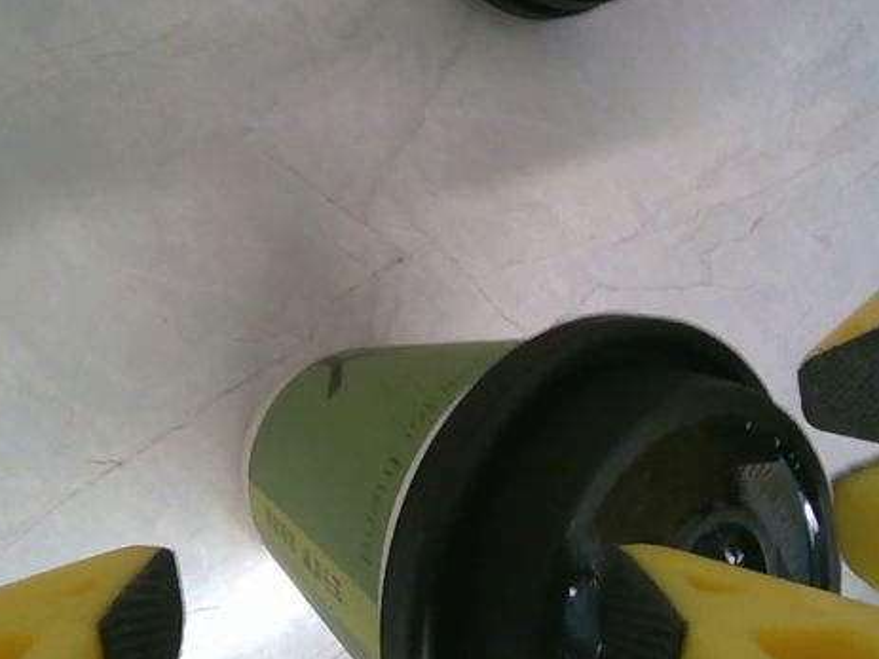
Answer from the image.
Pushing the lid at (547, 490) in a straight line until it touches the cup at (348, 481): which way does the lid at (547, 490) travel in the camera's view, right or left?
left
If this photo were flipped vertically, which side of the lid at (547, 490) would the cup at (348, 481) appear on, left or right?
left
